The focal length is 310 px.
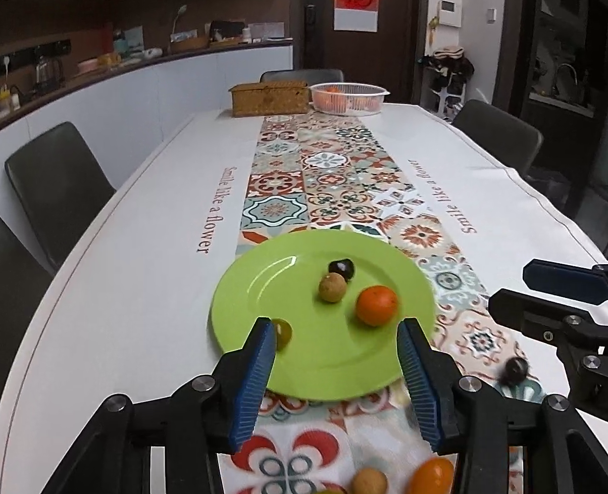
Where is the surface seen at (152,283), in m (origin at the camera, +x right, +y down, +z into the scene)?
(-0.190, 0.044, 0.354)

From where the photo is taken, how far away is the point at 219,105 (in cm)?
178.7

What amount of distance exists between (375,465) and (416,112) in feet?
3.592

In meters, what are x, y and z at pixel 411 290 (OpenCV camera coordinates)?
(0.110, 0.045, 0.304)

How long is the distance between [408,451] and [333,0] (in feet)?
8.267

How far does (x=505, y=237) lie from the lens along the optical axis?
0.397 metres

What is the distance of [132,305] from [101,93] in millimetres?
1283

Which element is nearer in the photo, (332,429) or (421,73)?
(332,429)

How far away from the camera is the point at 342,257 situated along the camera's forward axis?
0.361 metres

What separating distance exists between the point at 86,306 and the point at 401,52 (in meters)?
2.539

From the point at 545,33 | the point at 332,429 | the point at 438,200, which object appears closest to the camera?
the point at 332,429

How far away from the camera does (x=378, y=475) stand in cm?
16.3

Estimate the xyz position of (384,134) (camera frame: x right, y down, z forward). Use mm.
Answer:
(208, -301, 769)

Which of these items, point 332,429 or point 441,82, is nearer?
point 332,429

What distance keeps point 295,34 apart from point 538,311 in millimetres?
2230

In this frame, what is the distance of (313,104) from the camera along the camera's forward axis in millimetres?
982

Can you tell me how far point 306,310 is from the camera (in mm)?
307

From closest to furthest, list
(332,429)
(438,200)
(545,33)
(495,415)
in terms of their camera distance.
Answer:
(495,415) < (332,429) < (438,200) < (545,33)

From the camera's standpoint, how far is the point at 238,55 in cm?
161.1

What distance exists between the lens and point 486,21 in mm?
1378

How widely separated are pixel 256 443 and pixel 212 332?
12.4cm

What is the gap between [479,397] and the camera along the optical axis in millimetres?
67

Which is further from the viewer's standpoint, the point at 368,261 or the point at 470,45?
the point at 470,45
